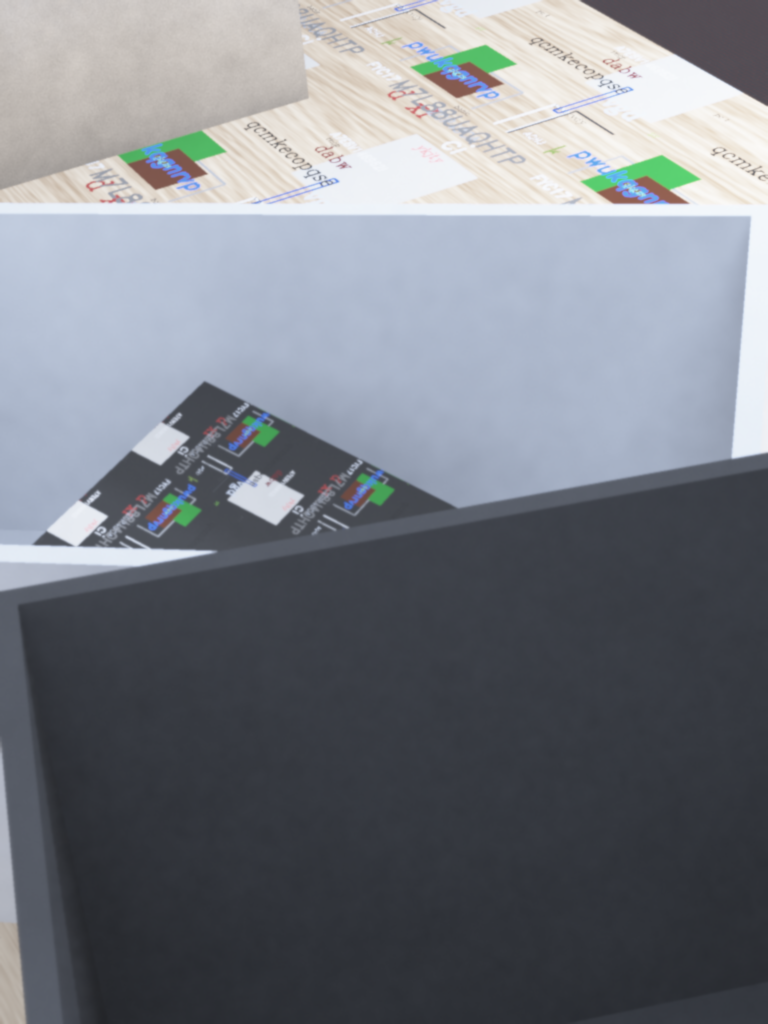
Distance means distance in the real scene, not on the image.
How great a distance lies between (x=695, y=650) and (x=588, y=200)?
0.643m

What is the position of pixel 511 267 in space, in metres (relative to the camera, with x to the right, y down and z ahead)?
(0.053, -0.102, 0.958)

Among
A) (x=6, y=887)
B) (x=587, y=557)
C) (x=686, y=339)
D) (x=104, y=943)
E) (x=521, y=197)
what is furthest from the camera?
(x=521, y=197)

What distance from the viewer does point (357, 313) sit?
3.227 feet

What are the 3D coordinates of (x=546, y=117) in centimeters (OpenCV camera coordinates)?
(10.0, -24.3, 141.6)

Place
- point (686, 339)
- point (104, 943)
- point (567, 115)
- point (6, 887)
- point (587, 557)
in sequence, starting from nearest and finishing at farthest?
point (587, 557) → point (104, 943) → point (6, 887) → point (686, 339) → point (567, 115)

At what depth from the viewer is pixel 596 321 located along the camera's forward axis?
96.6 centimetres

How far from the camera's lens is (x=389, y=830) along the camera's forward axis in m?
0.732

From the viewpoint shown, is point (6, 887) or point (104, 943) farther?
point (6, 887)

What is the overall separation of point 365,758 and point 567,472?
32.4cm

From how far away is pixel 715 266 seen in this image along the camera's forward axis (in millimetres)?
942

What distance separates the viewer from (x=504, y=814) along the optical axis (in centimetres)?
73.8

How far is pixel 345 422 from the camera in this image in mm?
1017

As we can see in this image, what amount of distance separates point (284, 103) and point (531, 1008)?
0.806 meters

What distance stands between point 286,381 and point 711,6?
2988 millimetres

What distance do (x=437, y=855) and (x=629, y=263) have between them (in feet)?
1.011

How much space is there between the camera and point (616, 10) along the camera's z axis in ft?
12.637

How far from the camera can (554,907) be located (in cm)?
76.5

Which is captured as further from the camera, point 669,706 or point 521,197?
point 521,197

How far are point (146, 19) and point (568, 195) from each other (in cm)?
28.2

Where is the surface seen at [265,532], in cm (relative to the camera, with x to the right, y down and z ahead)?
(-4.8, 0.8, 92.9)

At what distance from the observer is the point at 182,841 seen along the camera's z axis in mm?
718
